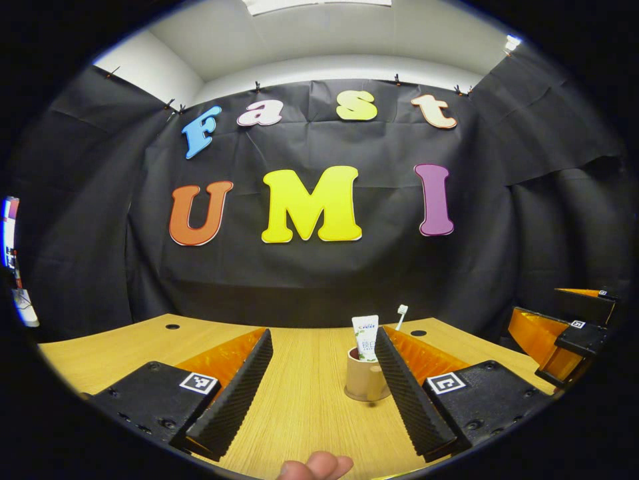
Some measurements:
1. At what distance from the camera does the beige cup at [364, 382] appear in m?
0.244
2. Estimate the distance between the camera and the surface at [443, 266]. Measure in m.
0.713
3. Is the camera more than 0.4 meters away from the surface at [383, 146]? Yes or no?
yes
